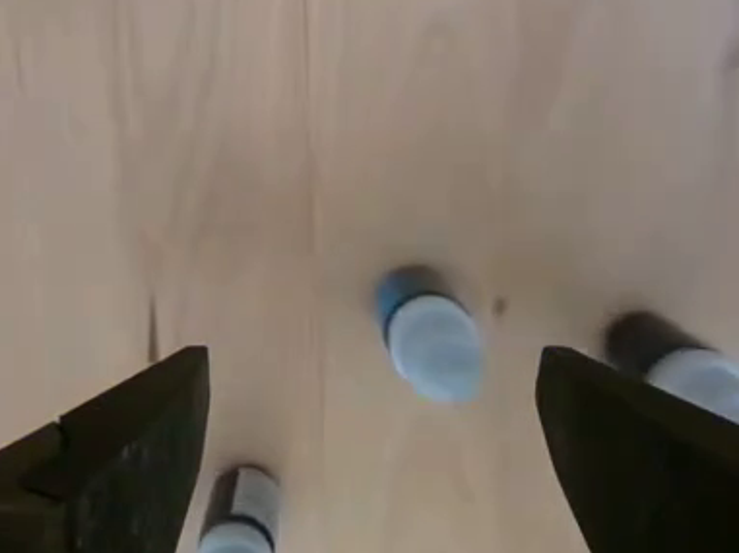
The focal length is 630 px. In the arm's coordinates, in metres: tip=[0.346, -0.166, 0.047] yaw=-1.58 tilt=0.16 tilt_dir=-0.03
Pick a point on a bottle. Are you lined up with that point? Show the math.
Bottle: pixel (427, 340)
Where the gripper would land: (338, 306)
Error right in the picture ≈ 0.017 m
Error up in the picture ≈ -0.001 m
Picture right, in the arm's axes = (cos(yaw), sin(yaw)) = (cos(-1.58), sin(-1.58)) = (-0.009, -1.000)
Picture up, in the arm's axes = (-sin(yaw), cos(yaw)) = (1.000, -0.009)
Move = error right × picture right + error up × picture up = 0.017 × (-0.009, -1.000) + (-0.001) × (1.000, -0.009) = (-0.001, -0.017) m
Target = tip + move = (0.346, -0.166) + (-0.001, -0.017) = (0.345, -0.183) m
Length of the move = √((-0.001)² + (-0.017)²) = 0.017 m
Lined up (within 0.02 m)? 0.017 < 0.02, so yes
